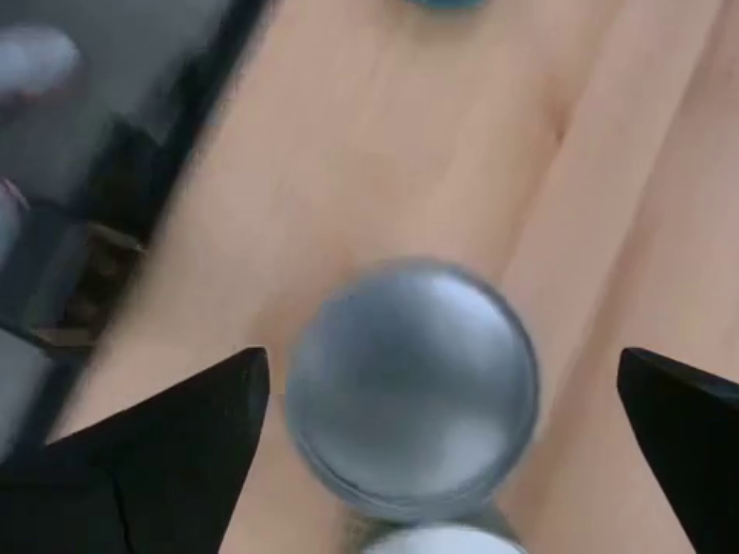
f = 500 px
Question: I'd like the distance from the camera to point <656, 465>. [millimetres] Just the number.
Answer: 90

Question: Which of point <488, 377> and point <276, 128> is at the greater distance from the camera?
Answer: point <276, 128>

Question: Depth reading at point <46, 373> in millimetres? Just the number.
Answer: 220

